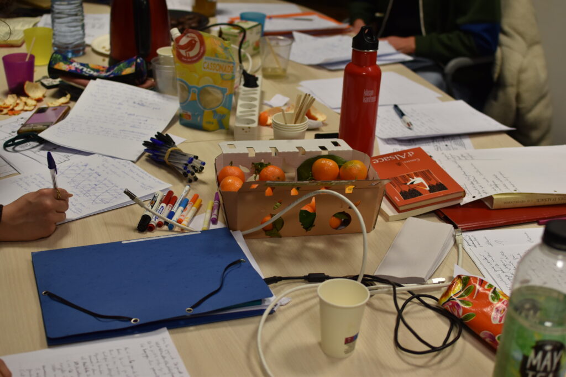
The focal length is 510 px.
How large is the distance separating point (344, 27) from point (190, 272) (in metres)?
1.67

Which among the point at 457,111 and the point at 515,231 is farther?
the point at 457,111

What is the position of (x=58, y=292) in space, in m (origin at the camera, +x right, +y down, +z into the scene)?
(-0.33, 0.15, 0.76)

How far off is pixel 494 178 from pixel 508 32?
3.91 feet

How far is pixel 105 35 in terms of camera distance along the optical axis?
1.96 m

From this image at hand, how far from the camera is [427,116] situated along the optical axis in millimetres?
1472

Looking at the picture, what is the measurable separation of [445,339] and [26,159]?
0.95m

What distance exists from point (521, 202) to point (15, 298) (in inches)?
37.1

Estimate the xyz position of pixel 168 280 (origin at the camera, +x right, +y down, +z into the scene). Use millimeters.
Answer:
(-177, 143, 792)

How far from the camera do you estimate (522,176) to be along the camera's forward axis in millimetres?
1114

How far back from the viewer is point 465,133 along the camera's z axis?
1.38 m

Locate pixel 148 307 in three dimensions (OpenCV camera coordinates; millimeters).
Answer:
(-193, 172, 735)

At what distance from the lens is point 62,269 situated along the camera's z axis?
32.0 inches

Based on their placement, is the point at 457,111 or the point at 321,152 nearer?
the point at 321,152

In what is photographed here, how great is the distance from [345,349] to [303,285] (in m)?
0.13

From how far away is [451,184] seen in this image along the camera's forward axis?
1.05 m

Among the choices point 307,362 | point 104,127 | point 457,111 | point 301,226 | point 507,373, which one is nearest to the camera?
point 507,373

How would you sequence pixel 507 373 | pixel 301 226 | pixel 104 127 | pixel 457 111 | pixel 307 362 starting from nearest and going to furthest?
pixel 507 373, pixel 307 362, pixel 301 226, pixel 104 127, pixel 457 111

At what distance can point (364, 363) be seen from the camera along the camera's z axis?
0.69 m

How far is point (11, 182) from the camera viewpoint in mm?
1043

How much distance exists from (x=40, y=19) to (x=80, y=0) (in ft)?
1.13

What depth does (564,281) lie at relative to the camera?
1.90 ft

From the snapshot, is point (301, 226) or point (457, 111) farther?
point (457, 111)
